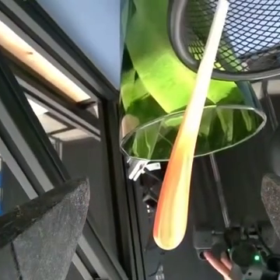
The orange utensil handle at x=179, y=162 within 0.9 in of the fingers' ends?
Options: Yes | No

Yes

